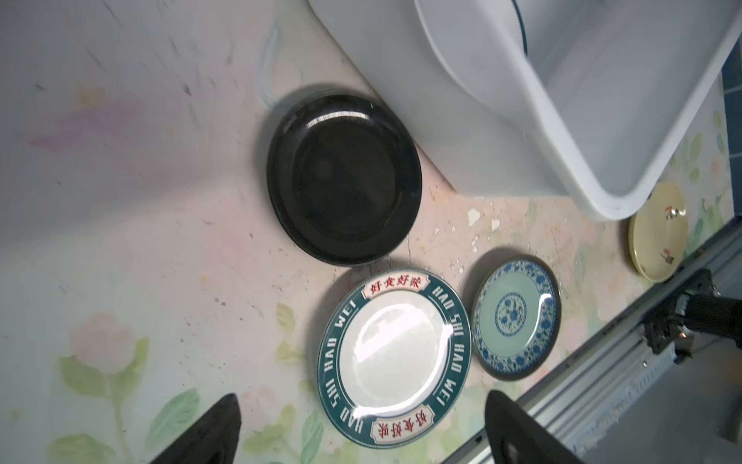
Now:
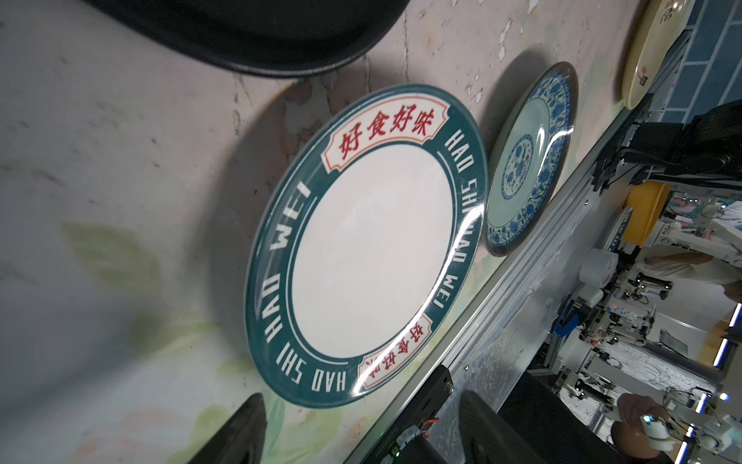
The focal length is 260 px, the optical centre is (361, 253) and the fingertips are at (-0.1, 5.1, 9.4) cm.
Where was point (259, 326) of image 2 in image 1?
[322, 359]
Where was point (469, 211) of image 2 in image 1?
[459, 335]
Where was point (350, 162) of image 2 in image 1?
[376, 295]
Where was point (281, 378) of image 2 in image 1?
[326, 397]
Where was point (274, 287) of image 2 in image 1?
[333, 344]
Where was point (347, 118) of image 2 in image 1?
[373, 278]
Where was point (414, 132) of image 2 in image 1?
[411, 285]
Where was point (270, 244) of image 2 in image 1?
[335, 323]
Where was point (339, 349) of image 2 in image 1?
[361, 402]
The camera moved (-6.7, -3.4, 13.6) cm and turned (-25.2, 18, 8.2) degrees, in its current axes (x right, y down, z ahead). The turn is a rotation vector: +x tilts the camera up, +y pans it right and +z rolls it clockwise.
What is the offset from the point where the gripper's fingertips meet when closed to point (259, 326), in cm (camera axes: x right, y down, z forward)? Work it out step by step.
In image 1: (322, 359)
Lens distortion: small, but non-square pixels can throw off triangulation
Depth by eye ≈ 10.9 cm
Right of the camera ≈ -4.2 cm
Down from the camera ≈ 2.8 cm
Offset = (right, down, depth) − fingertips = (-4.2, 2.8, 10.9) − (-0.1, 5.1, 9.4) = (-4.1, -2.3, 1.5) cm
Would the fingertips close on that exact spot? no
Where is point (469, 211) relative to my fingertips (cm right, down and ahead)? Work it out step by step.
In image 1: (459, 335)
Lens distortion: small
Without the rotation = (459, 335) rotated by (25.2, -18, -8.2) degrees = (372, 208)
Shift in x = 372 − 469 = -97 px
Pixels from centre = 372 − 361 = 11 px
Depth = (focal length × move right − pixels from centre × move ahead) / shift = (260 × (-6.7) − 11 × 13.6) / (-97) = (-1742 − 149.6) / (-97) = -1891.6 / (-97) = 19.5 cm
Right of the camera ≈ 8.2 cm
Down from the camera ≈ -2.9 cm
Offset = (right, down, depth) − fingertips = (8.2, -2.9, 19.5) − (-0.1, 5.1, 9.4) = (8.3, -8.0, 10.1) cm
Would the fingertips close on that exact spot? no
